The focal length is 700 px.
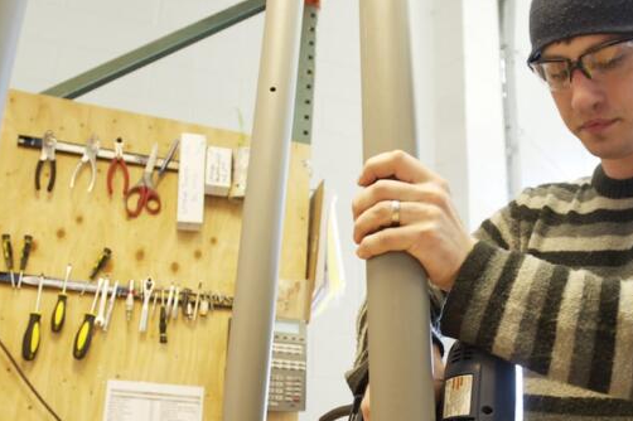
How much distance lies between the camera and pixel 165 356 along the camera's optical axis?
1567 mm

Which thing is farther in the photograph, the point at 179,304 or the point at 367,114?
the point at 179,304

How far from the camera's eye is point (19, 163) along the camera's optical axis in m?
1.68

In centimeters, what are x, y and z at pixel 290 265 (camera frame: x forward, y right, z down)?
(171, -6, 14)

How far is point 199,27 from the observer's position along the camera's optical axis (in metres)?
1.80

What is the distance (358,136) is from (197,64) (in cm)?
68

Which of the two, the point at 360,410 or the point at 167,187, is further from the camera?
the point at 167,187

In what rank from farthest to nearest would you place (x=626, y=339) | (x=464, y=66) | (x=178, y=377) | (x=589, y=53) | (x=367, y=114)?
(x=464, y=66) → (x=178, y=377) → (x=589, y=53) → (x=367, y=114) → (x=626, y=339)

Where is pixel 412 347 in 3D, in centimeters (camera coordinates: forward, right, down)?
(49, 7, 10)

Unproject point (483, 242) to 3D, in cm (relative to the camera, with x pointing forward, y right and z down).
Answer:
(55, 13, 3)

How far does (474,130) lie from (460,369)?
90.9 inches

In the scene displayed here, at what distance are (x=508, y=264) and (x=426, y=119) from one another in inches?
95.4

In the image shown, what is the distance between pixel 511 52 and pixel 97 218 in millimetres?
2326

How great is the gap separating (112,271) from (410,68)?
46.8 inches

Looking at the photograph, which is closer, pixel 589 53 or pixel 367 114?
pixel 367 114

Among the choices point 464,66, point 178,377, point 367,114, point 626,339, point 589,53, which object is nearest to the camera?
point 626,339

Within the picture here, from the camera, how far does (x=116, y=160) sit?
1.73m

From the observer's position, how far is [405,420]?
0.46 m

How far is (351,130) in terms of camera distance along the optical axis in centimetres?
284

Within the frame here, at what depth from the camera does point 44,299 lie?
1.55m

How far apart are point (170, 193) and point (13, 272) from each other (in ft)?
1.27

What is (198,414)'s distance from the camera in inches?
60.3

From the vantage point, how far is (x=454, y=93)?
2.89 meters
